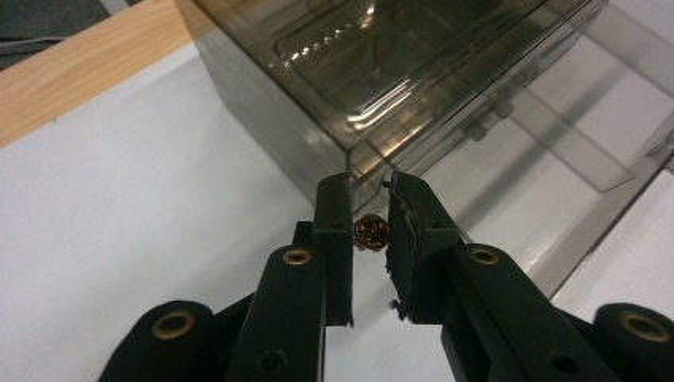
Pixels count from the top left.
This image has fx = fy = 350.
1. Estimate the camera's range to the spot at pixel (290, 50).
5.1 in.
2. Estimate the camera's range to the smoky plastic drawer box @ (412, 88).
4.9 in.
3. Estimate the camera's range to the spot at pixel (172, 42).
11.7 in.
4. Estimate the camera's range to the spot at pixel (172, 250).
8.1 in.
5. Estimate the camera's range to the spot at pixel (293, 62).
5.0 in.
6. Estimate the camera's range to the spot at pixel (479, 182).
8.8 in.
